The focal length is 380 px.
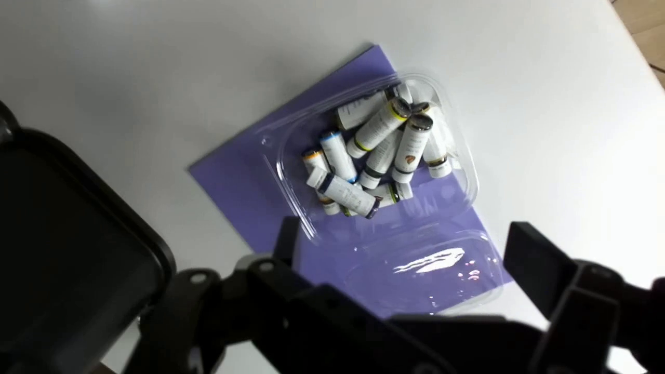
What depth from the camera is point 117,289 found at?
430 millimetres

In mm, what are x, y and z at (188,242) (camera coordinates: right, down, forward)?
(-188, 69, 492)

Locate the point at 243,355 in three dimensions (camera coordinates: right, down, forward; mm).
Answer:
(-136, 248, 569)

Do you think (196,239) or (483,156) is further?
(196,239)

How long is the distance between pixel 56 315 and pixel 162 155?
19.2 cm

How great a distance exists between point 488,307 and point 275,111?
35.9 centimetres

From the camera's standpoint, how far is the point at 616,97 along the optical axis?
374 millimetres

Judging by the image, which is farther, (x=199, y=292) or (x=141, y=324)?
(x=141, y=324)

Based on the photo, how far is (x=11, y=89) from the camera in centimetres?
43.1

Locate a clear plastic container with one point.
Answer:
(441, 200)

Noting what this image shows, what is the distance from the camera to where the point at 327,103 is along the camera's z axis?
399mm

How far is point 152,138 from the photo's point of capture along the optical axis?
43.8cm

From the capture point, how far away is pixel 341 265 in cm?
48.0

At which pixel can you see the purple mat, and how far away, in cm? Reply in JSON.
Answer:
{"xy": [243, 181], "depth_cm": 44.7}

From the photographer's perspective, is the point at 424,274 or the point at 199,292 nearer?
the point at 199,292

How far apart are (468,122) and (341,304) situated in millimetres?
349

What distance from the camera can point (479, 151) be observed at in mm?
408

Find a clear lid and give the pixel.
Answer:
[431,265]

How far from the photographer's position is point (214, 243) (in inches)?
19.25

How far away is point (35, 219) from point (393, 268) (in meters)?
0.402
